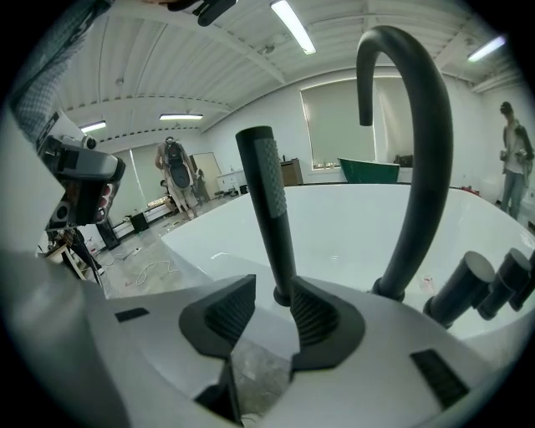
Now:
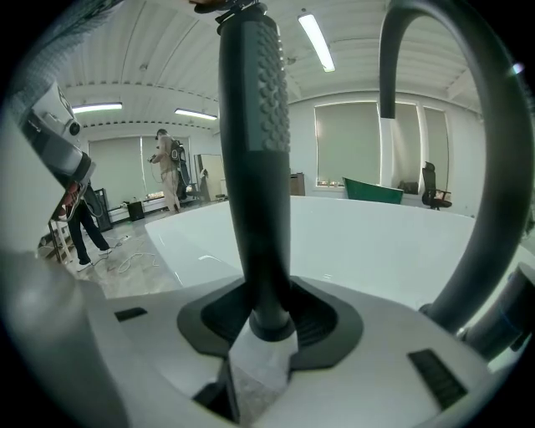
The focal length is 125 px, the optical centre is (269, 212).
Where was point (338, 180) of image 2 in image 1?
[333, 161]
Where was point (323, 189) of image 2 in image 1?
[320, 172]
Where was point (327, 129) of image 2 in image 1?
[316, 112]
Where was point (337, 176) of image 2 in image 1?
[332, 158]
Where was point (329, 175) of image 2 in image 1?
[324, 157]
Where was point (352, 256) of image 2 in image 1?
[353, 237]
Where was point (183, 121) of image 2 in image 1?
[169, 125]
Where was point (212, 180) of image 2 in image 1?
[208, 179]
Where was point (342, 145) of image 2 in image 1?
[333, 126]
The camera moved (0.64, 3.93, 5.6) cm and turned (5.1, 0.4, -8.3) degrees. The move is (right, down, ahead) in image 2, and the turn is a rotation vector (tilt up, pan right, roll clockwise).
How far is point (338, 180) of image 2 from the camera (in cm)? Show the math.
Match in image 1: (333, 161)
Lens distortion: too large to triangulate
Estimated depth: about 340.6 cm
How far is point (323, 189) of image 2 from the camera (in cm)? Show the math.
Match in image 1: (320, 172)
Lens distortion: small
Corrected for the turn = (320, 172) rotated by (-5.1, -0.4, 8.3) degrees = (322, 191)
Parallax in y = 191 - 189 = 2 px, too small to triangulate
Estimated depth: about 355.7 cm
